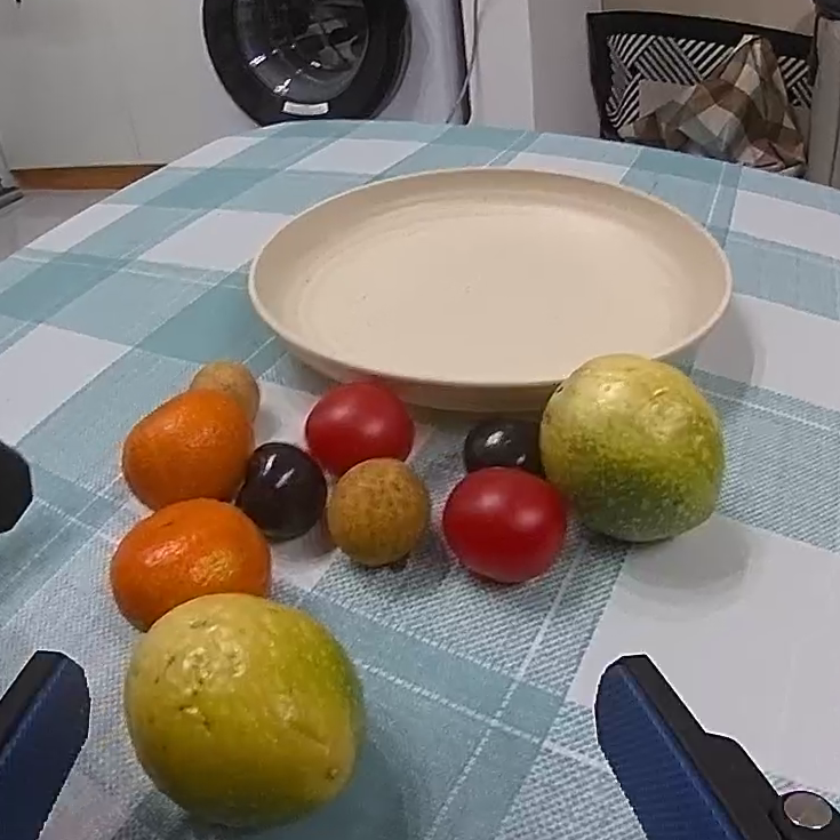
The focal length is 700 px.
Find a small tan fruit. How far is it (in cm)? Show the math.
Location: (381, 502)
Opposite edges: (340, 550), (415, 475)
Size in pixels = sqrt((415 - 340)**2 + (550 - 475)**2) = 106 px
Physical size ~ 2.7 cm
Distance from the camera = focal length * physical size / size in pixels = 700 * 2.7 / 106 = 17.8 cm
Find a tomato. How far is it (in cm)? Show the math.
Location: (502, 518)
Opposite edges: (449, 495), (558, 553)
Size in pixels = sqrt((558 - 449)**2 + (553 - 495)**2) = 123 px
Physical size ~ 3.1 cm
Distance from the camera = focal length * physical size / size in pixels = 700 * 3.1 / 123 = 17.6 cm
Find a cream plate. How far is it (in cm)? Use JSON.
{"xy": [464, 290], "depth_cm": 28.7}
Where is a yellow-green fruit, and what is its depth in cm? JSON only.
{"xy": [241, 698], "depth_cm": 11.6}
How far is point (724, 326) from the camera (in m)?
0.253
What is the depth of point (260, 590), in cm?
16.5
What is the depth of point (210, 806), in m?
0.117
